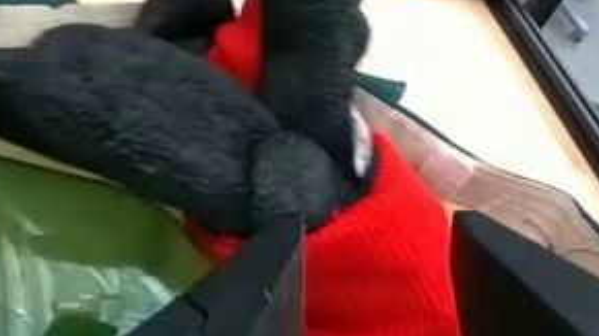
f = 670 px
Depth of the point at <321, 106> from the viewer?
Around 5.6in.
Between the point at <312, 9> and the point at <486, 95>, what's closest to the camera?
the point at <312, 9>
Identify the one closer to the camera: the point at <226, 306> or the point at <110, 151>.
The point at <226, 306> is closest.
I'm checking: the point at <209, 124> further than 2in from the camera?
yep
